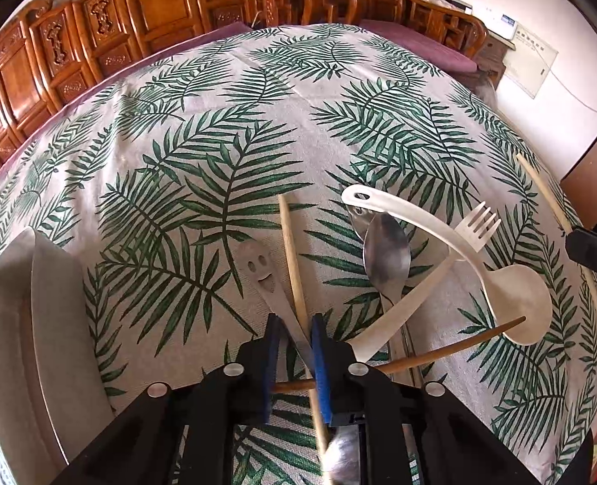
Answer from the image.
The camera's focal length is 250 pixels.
Q: Who is nearer to the camera, the brown chopstick located at 451,347 or the white fork located at 471,227?
A: The brown chopstick
Q: The steel smiley-face spoon located at 259,268 to the white fork located at 471,227, how far? (in m)
A: 0.147 metres
Q: How far is the pale wooden chopstick located at 290,251 from me, looking through this camera? (in m)
A: 0.145 metres
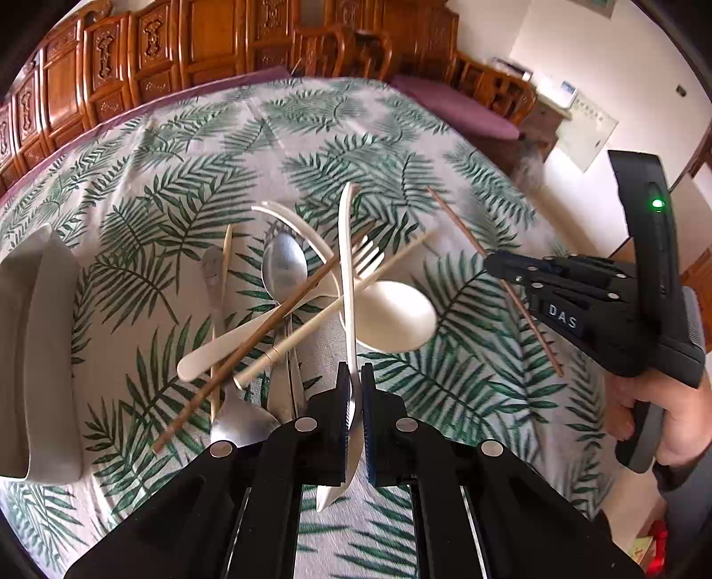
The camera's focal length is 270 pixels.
Q: Who is nearer to the camera, the brown chopstick located at 267,330 or the pale fork located at 369,256?
A: The brown chopstick
Q: The spot at 186,338 to the large cream spoon located at 391,316, how far? (in m)
A: 0.132 metres
Q: How far is the metal spoon located at 285,267 from me, looking through this camera? (in m)
A: 0.167 metres
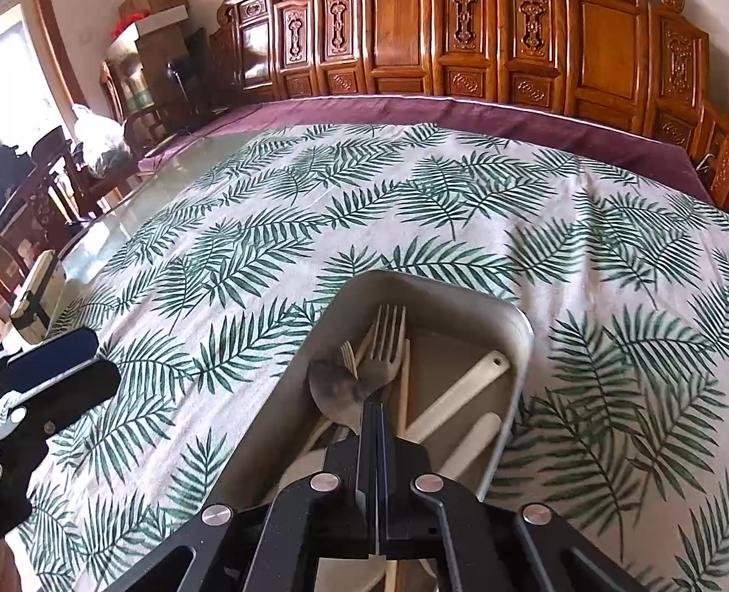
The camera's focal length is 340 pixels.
Q: Who is nearer to the camera, the grey tray located at 516,339 or the leaf-print worktop located at 266,222?
A: The grey tray
Q: The leaf-print worktop located at 266,222 to the spot at 125,305, how far? (in m)
A: 0.205 metres
Q: How far is the metal fork located at 385,344 from me, looking through this camera? (in m)
A: 0.236 metres
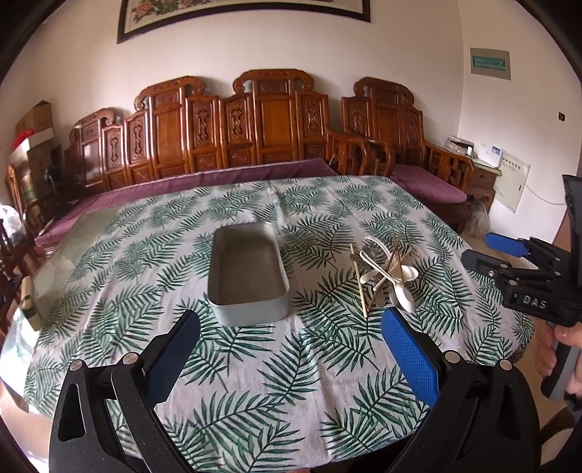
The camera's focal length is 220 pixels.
Q: Who is nearer to the camera, the table located at 291,381 or the spot at 311,233?
A: The table located at 291,381
Q: The spot at 167,111 to the table located at 291,381, how far? (in m)
A: 1.557 metres
Q: How far is the spot at 167,111 from me, looking through this camera? (in m)
A: 1.082 metres
